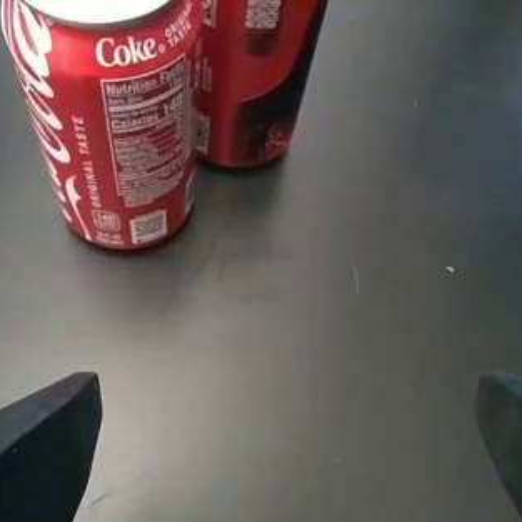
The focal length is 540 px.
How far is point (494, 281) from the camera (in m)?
0.275
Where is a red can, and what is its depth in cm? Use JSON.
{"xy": [102, 52], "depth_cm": 16.0}
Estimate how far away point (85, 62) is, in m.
0.161
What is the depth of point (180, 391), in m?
0.233
